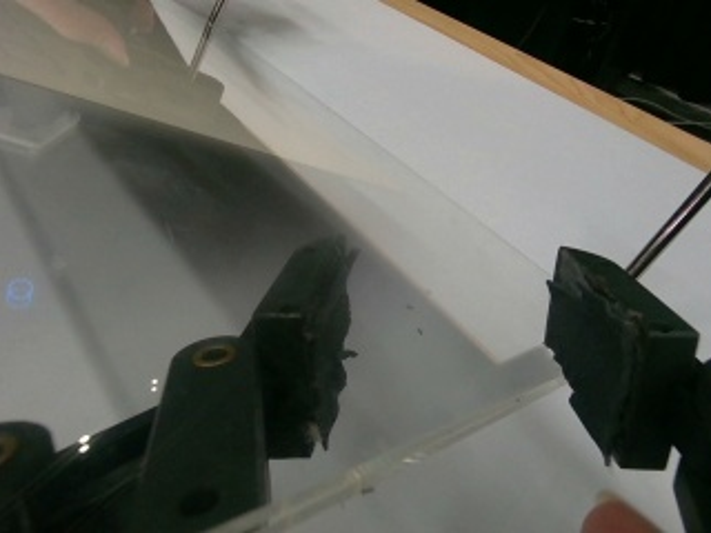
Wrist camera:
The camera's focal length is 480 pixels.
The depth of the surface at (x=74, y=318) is 17.2 centimetres.
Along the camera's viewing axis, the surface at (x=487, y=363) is 16.9 centimetres out.
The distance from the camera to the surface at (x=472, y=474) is 14.1 centimetres.
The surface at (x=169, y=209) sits 21.4 centimetres from the camera.
